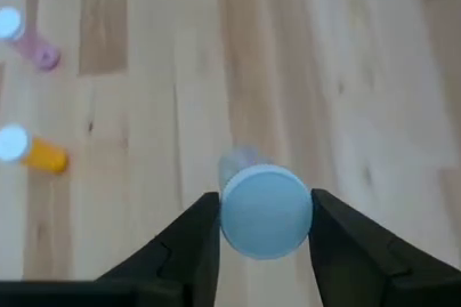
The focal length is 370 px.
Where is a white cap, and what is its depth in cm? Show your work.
Position in the image: (265, 195)
Edge pixels: (266, 164), (266, 258)
Apparent size = 258 − 164 = 94 px
Physical size ≈ 2.7 cm
Depth = focal length × physical size / apparent size = 370 × 2.7 / 94 = 10.6 cm
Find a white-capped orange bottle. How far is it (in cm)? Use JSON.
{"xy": [17, 147], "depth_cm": 25.4}
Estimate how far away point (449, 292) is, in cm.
4.7
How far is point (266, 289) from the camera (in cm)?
27.1
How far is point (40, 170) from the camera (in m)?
0.31
